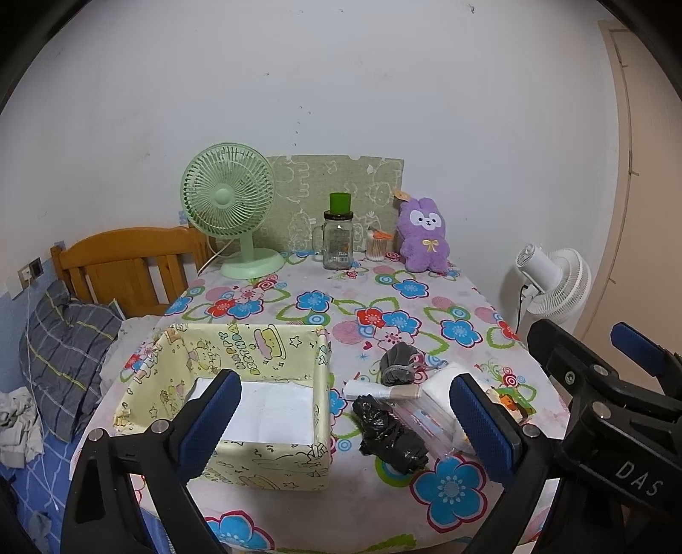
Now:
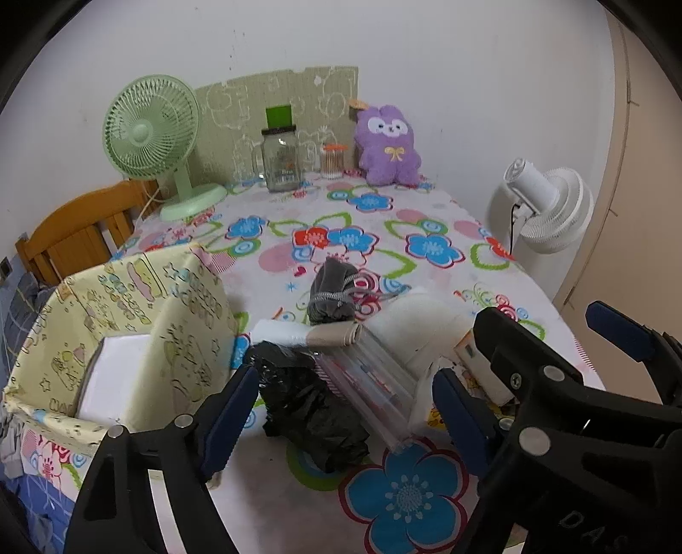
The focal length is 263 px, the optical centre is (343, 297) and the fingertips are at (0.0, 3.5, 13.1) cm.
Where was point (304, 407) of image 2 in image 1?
[393, 434]
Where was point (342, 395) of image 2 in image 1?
[411, 428]
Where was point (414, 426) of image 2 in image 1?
[456, 444]
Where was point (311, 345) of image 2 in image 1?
[392, 398]
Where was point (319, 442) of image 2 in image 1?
[404, 454]
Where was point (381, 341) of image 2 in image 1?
[431, 397]
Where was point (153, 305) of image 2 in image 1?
[269, 362]
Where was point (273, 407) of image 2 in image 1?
[370, 435]
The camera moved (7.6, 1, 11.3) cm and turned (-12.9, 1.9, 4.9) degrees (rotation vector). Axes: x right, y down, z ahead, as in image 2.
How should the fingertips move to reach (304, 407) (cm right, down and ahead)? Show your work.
In image 1: (393, 434)
Lens distortion: too large to triangulate
Depth ~ 15.2 cm
Right of the camera ~ -2.4 cm
Down from the camera ~ 6.8 cm
Offset = (right, down, depth) - fingertips = (-2.4, 6.8, 15.2) - (0.0, 3.5, 13.1) = (-2.4, 3.3, 2.1) cm
Between the fingers? no
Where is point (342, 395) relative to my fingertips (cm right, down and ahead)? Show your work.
In image 1: (411, 428)
Lens distortion: too large to triangulate
Depth ~ 18.0 cm
Right of the camera ~ -0.1 cm
Down from the camera ~ 7.0 cm
Offset = (right, down, depth) - fingertips = (-0.1, 7.0, 18.0) - (0.0, 3.5, 13.1) = (-0.1, 3.5, 4.9) cm
Between the fingers? no
